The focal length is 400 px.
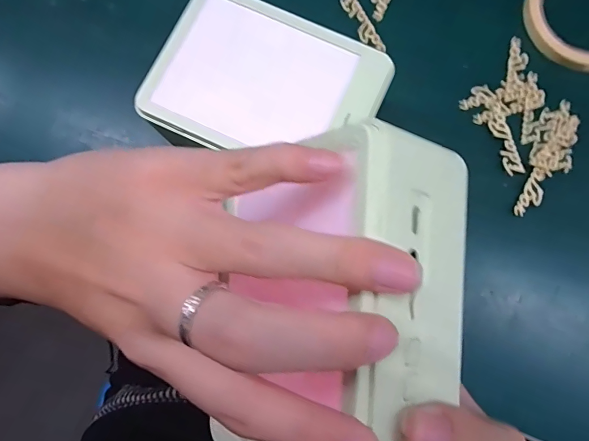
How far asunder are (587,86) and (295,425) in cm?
33.6

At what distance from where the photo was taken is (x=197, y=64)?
0.887 ft

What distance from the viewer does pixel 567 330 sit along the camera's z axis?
0.27 meters

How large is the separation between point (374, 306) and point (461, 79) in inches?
9.85

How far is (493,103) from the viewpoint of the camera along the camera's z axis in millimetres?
296

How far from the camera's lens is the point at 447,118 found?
0.985 feet

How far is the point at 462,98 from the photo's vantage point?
0.30 m

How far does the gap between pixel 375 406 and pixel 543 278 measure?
21.6cm

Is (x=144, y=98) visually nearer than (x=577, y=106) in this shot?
Yes

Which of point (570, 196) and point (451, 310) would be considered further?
point (570, 196)

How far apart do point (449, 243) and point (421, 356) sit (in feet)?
0.14

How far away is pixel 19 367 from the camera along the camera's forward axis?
127.5 centimetres

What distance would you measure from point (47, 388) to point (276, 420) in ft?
4.95

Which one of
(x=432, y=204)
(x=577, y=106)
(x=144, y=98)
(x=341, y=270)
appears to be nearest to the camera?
(x=341, y=270)

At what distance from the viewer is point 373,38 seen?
312mm

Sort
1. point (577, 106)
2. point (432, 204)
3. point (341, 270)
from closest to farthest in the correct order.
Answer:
point (341, 270), point (432, 204), point (577, 106)

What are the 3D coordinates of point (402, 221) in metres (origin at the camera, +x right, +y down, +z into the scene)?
(0.037, 0.000, 0.132)

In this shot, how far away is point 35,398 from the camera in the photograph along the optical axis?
4.260ft

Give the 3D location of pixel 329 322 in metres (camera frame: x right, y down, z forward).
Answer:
(0.010, 0.027, 0.107)

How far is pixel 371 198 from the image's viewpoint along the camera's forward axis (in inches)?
4.89

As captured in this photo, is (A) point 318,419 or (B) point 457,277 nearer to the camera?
(A) point 318,419

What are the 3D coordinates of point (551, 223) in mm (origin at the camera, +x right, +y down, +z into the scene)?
(186, 2, 279)

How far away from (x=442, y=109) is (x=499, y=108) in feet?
0.14
